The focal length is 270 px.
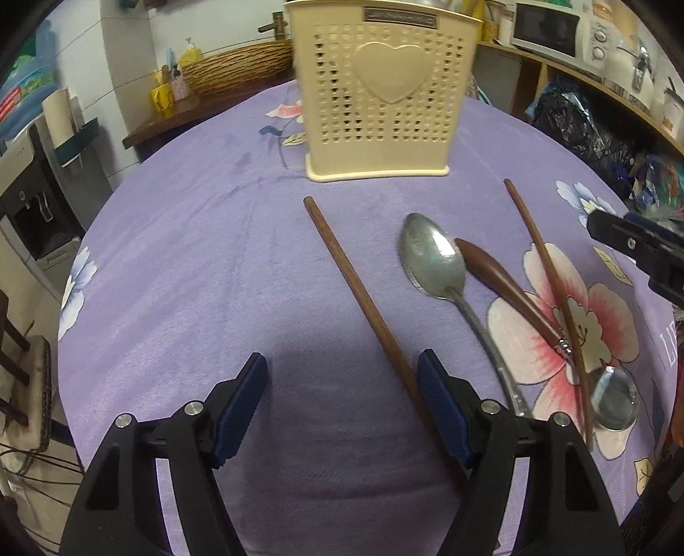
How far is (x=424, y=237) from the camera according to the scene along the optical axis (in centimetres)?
14.4

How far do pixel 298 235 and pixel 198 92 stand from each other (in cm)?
81.3

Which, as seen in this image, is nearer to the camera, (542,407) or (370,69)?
(542,407)

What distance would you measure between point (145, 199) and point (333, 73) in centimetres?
23.1

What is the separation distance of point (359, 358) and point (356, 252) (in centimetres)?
6.8

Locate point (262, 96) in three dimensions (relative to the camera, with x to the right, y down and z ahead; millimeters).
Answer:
(-152, -350, 409)

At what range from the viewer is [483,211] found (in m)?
0.192

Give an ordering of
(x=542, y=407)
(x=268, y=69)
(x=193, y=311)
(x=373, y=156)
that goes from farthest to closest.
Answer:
1. (x=268, y=69)
2. (x=373, y=156)
3. (x=193, y=311)
4. (x=542, y=407)

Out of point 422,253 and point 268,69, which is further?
point 268,69

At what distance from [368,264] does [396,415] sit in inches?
3.45

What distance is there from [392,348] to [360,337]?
17mm

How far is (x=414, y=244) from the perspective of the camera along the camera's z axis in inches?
5.77

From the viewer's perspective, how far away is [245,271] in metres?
0.157

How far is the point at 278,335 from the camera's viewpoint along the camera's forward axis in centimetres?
13.1

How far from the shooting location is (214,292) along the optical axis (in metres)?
0.148

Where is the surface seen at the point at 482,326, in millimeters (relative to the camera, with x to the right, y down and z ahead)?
(77, 26, 130)

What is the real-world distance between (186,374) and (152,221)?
16.2cm

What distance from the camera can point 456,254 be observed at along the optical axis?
138 millimetres

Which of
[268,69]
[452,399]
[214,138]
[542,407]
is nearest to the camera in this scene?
[452,399]

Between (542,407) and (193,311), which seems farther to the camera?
(193,311)

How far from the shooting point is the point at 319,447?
9.7cm

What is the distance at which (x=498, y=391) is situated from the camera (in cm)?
10.7

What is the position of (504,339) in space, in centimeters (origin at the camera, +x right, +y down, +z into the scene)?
(9.0, 3.3, 12.4)
